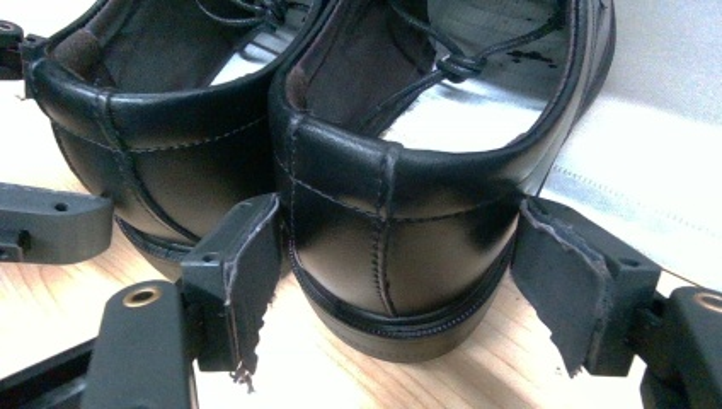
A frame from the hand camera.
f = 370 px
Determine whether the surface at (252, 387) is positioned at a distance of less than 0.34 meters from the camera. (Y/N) Y.
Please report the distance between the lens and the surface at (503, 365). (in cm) 13.7 centimeters.
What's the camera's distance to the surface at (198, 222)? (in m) 0.120 meters.
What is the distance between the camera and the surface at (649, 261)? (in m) 0.068 meters.
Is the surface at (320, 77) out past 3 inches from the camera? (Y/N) Y.
